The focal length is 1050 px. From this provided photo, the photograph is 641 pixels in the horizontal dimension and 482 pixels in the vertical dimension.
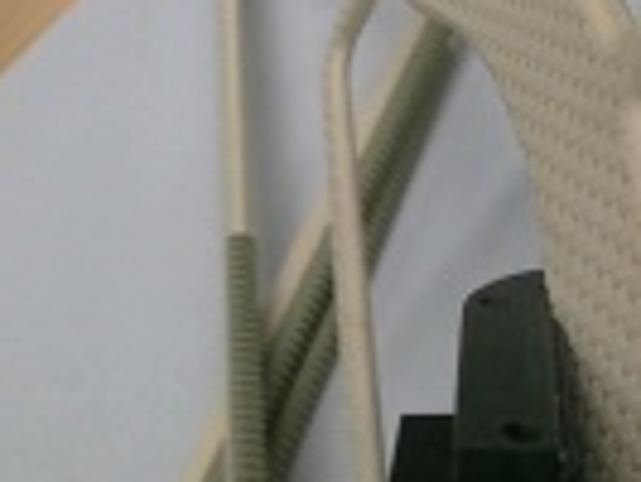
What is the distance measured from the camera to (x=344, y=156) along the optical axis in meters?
0.229

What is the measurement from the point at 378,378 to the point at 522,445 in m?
0.133

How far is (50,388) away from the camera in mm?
245

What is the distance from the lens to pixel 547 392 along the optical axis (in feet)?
0.273

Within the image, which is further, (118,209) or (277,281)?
(118,209)

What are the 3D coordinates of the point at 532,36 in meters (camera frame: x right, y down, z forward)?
(0.023, -0.022, 0.110)

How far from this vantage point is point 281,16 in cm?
28.3

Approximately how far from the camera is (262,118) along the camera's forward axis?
0.265 meters

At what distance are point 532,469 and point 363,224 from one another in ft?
0.487

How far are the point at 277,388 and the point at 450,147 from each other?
66mm

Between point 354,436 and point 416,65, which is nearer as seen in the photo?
point 354,436

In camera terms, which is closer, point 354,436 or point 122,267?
point 354,436

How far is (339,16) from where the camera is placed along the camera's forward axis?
0.826 ft

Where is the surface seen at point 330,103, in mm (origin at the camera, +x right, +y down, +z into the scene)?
(3, -30, 237)

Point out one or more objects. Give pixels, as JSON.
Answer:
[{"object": "cream hanger", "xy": [571, 103]}]

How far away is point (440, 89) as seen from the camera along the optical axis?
245mm

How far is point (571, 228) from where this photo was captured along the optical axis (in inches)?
3.82

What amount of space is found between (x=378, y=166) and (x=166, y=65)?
86mm
